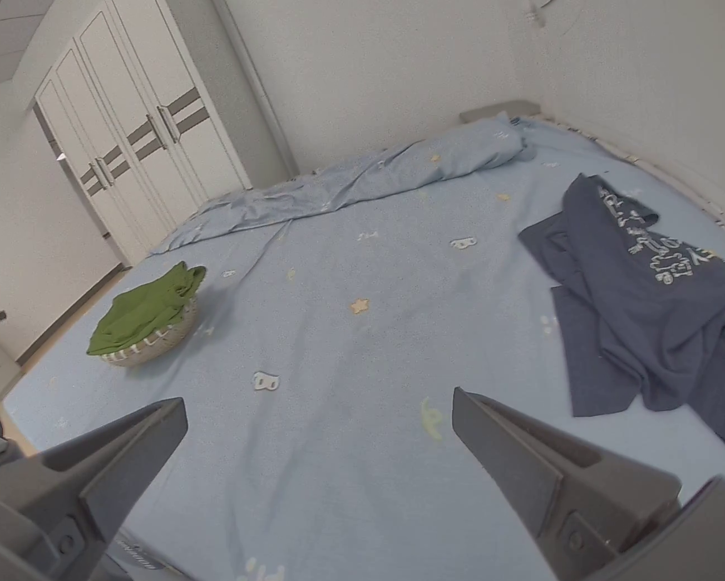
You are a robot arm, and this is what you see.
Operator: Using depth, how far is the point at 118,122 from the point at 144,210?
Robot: approx. 66.8 cm
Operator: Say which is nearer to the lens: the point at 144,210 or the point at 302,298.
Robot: the point at 302,298
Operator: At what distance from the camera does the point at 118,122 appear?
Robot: approx. 124.4 cm
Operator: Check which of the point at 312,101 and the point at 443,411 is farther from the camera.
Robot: the point at 312,101
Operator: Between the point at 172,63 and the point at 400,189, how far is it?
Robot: approx. 142.1 cm
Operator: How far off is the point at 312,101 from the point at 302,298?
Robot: approx. 159.6 cm
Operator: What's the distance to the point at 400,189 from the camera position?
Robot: approx. 83.2 cm
